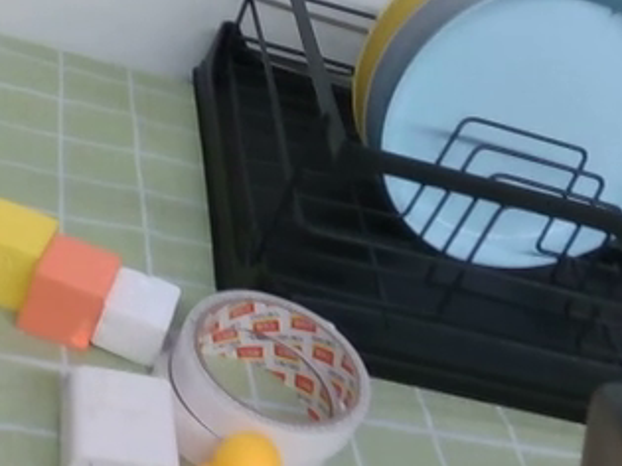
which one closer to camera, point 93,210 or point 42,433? point 42,433
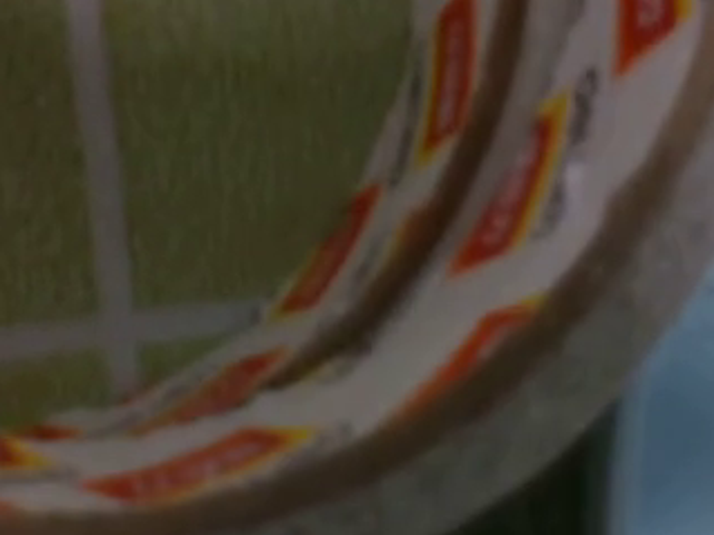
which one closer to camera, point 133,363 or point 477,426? point 477,426
